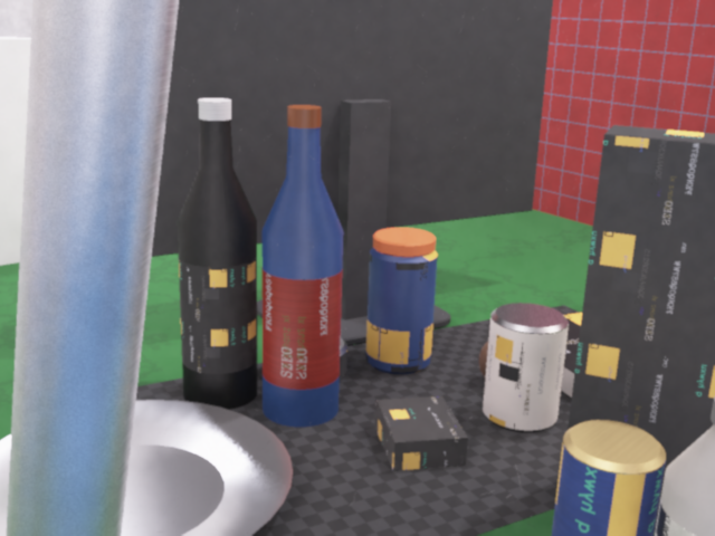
the jar seen at (401, 300) minus the bottle seen at (302, 286) depth: 13 cm.
camera depth of the box seen at (420, 433): 74 cm.
less depth (point (115, 348) vs point (372, 350)): Point (115, 348).
additional distance point (578, 409) beyond point (50, 206): 39 cm.
farther of point (199, 341) and point (121, 442): Point (199, 341).
estimated depth of point (610, 432): 56 cm.
the bottle seen at (302, 286) ↔ the box seen at (420, 433) distance: 17 cm.
point (578, 409) ↔ the jar seen at (401, 300) distance: 28 cm.
